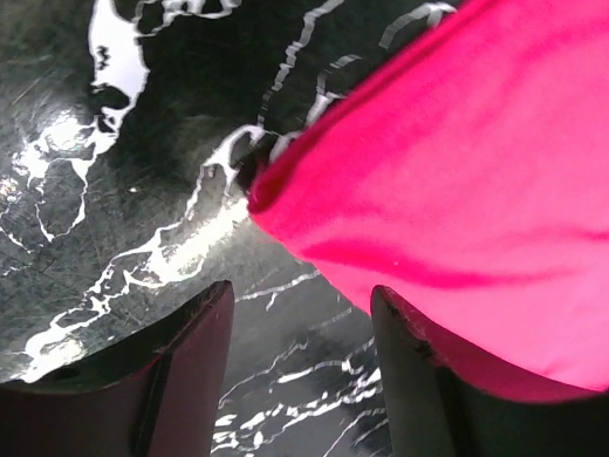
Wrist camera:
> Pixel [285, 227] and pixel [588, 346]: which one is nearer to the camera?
Pixel [285, 227].
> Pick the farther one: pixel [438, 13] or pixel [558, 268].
Pixel [558, 268].
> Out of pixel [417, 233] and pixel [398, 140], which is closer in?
Pixel [398, 140].
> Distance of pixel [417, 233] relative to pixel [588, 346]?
8.7 in.
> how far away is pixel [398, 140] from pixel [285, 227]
2.2 in.
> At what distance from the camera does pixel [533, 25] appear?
6.6 in.
